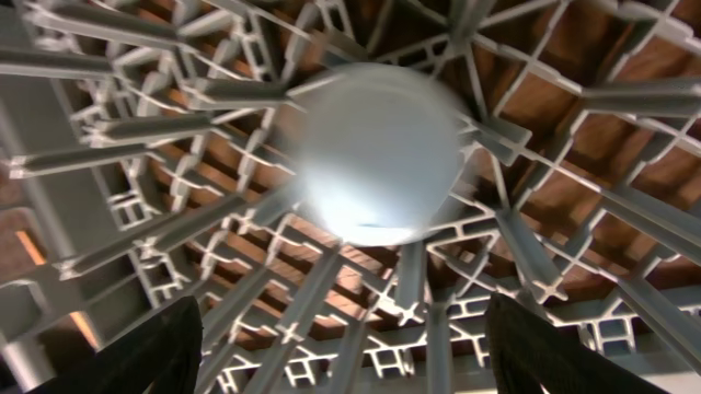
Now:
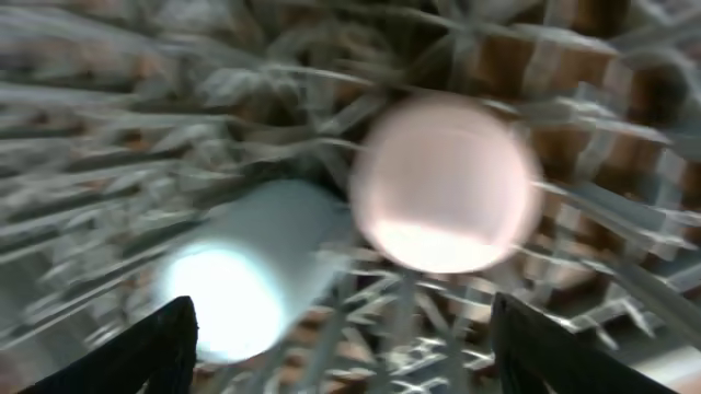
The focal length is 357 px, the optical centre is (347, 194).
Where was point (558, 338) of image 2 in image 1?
on the gripper
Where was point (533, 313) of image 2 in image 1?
on the gripper
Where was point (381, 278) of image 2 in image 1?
[473, 211]
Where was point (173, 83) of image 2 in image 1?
out of view
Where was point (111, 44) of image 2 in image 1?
out of view
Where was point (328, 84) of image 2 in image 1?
out of view
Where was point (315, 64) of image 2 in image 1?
out of view
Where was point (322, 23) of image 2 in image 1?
out of view
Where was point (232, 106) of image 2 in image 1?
out of view
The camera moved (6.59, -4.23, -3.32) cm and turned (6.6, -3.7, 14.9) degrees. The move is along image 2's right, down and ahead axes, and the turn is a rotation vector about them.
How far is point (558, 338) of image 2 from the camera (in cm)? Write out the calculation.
Same point in image 1: it moves with the camera, so can't triangulate
Estimated depth ≈ 7.2 cm
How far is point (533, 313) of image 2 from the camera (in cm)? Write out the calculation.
Same point in image 1: it moves with the camera, so can't triangulate
Estimated depth ≈ 8.2 cm
